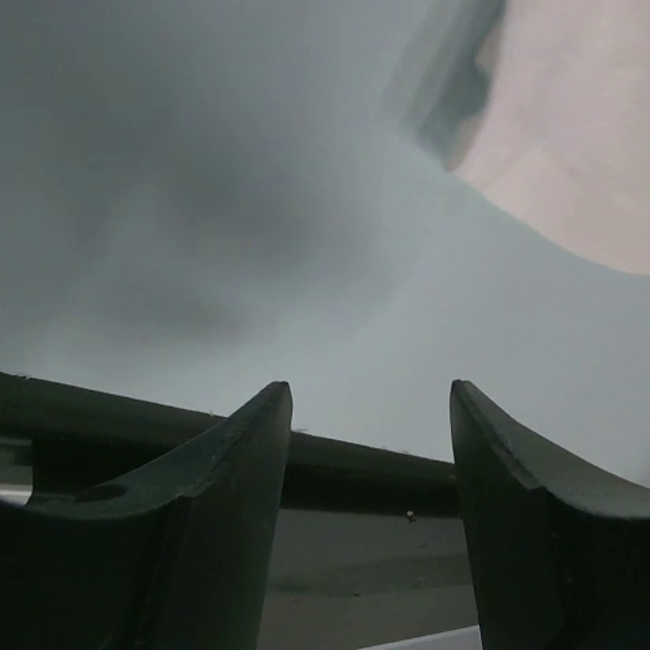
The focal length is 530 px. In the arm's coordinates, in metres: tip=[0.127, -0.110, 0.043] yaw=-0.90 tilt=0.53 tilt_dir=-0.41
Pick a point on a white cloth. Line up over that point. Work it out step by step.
White cloth: pixel (635, 134)
Spot straight below the gripper: (317, 323)
Offset right in the picture ~ 0.128 m
Offset up in the picture ~ 0.045 m
Picture right, in the arm's axes = (cos(yaw), sin(yaw)) = (cos(-0.90), sin(-0.90)) = (0.622, -0.783)
Picture up, in the arm's axes = (-sin(yaw), cos(yaw)) = (0.783, 0.622)
Move = offset right * picture right + offset up * picture up = 0.128 * (0.622, -0.783) + 0.045 * (0.783, 0.622) = (0.115, -0.072) m
Target = tip + move = (0.127, -0.110) + (0.115, -0.072) = (0.242, -0.182) m
Length of the move = sqrt(0.115**2 + (-0.072)**2) = 0.136 m
Already lined up (within 0.02 m)? 0.136 >= 0.02, so no
